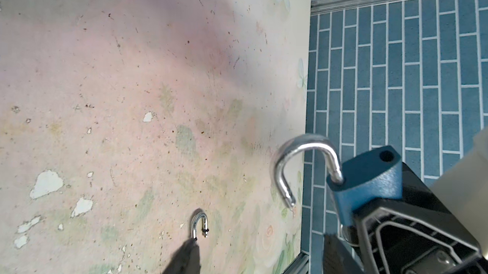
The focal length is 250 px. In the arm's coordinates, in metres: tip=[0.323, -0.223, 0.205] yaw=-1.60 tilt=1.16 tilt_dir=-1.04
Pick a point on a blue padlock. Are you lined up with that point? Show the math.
Blue padlock: pixel (367, 178)
Going straight down, the gripper lands at: (14, 185)
Gap right in the picture ≈ 0.047 m
Gap up in the picture ≈ 0.017 m
Picture right, in the arm's axes = (cos(yaw), sin(yaw)) = (cos(-1.60), sin(-1.60)) = (-0.029, -1.000)
Picture up, in the arm's axes = (-sin(yaw), cos(yaw)) = (1.000, -0.029)
Move = gap right × picture right + gap up × picture up = 0.047 × (-0.029, -1.000) + 0.017 × (1.000, -0.029) = (0.016, -0.047) m
Target = tip + move = (0.323, -0.223) + (0.016, -0.047) = (0.339, -0.270) m
Distance to move = √(0.016² + (-0.047)²) = 0.050 m
Lined up (within 0.02 m)? 0.050 ≥ 0.02, so no
